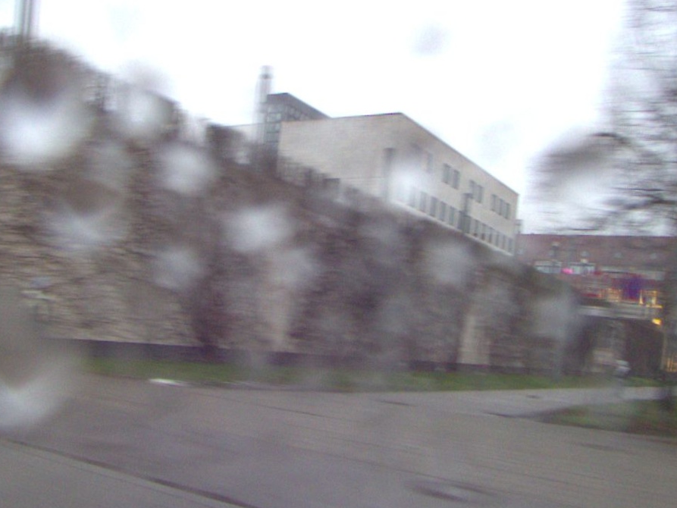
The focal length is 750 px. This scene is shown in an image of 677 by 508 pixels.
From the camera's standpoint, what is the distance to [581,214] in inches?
752

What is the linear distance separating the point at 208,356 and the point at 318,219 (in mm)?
7163

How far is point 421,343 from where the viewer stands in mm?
34501

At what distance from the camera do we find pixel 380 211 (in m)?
31.8

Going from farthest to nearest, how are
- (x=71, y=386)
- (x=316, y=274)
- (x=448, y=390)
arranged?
1. (x=316, y=274)
2. (x=448, y=390)
3. (x=71, y=386)

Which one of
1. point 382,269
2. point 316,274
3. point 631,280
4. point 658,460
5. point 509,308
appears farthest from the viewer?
point 509,308

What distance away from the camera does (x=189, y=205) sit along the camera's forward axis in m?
20.7

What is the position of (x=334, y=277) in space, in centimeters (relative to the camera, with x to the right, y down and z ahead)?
(-18, 84, 2768)

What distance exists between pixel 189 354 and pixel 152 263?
292 cm

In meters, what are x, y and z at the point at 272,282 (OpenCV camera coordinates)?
(-2.15, 0.89, 24.29)

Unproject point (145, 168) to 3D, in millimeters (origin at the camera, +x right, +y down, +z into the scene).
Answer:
(-4967, -2109, 19216)

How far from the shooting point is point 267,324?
2407 centimetres

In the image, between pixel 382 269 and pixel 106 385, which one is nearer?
pixel 106 385

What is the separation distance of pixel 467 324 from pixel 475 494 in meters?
33.6

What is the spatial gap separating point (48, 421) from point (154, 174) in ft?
40.4

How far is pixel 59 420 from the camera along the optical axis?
805 centimetres

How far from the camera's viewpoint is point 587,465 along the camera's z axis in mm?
8591

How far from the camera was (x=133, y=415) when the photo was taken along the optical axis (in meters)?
8.97

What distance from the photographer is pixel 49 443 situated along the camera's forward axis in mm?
6778

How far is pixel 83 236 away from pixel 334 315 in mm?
12148

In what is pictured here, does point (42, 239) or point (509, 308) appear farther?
point (509, 308)

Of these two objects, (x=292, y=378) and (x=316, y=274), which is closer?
(x=292, y=378)

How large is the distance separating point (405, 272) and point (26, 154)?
19544 mm
